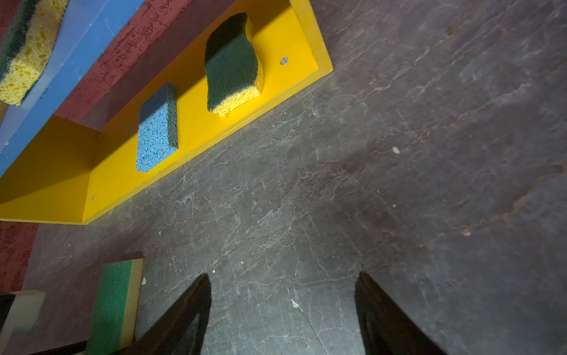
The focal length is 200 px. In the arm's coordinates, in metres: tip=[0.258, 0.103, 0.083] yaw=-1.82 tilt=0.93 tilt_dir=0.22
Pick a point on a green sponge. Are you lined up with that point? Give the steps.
Green sponge: pixel (114, 304)
Spot straight below the gripper: (329, 272)
Offset right in the image ≈ -0.270 m
Offset up in the image ≈ -0.049 m
Image right, in the arm's axes = (cos(yaw), sin(yaw)) = (cos(-1.82), sin(-1.82)) = (-0.247, -0.969)
Image up, in the arm's axes = (-sin(yaw), cos(yaw)) = (0.969, -0.247)
Move = offset right * image right + offset up * image up = -0.270 * (-0.247, -0.969) + (-0.049) * (0.969, -0.247) = (0.019, 0.274) m
Goal = tip + move = (0.258, 0.103) + (0.019, 0.274) = (0.277, 0.377) m
Distance to move = sqrt(0.019^2 + 0.274^2) = 0.275 m
Lined up (within 0.02 m)? 0.275 >= 0.02, so no
